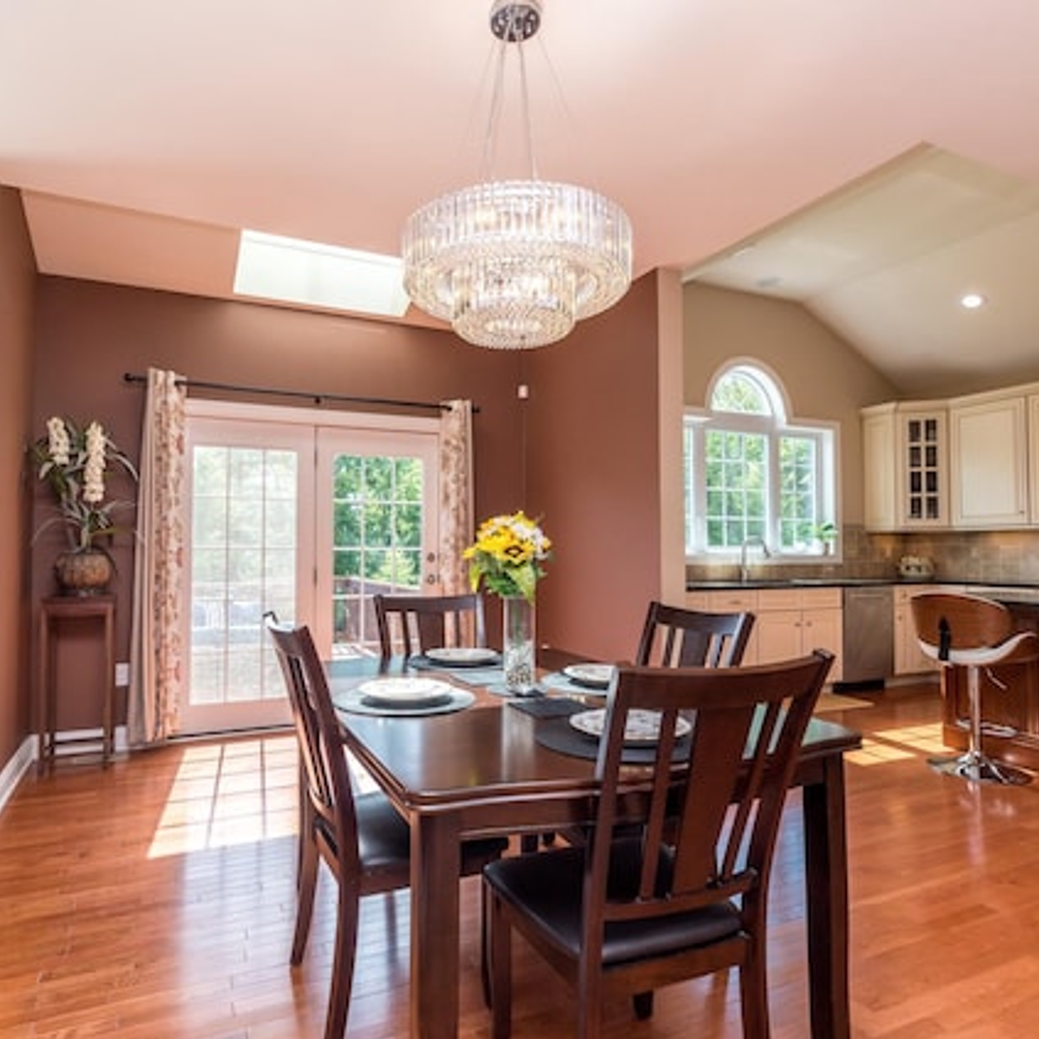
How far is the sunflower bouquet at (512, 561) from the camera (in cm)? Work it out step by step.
Opposite edges: (521, 510), (521, 599)
Actual span: about 25.9 cm
Span in the image = 599 - 510 = 89 px
Focal length: about 700 px
Distance = focal length * actual span / span in the image = 700 * 25.9 / 89 = 203.7 cm
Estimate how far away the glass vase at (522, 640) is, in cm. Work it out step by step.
Opposite edges: (517, 596), (520, 696)
Actual span: about 30.9 cm
Span in the image = sqrt((520 - 517)^2 + (696 - 596)^2) = 100 px
Distance = focal length * actual span / span in the image = 700 * 30.9 / 100 = 216.3 cm
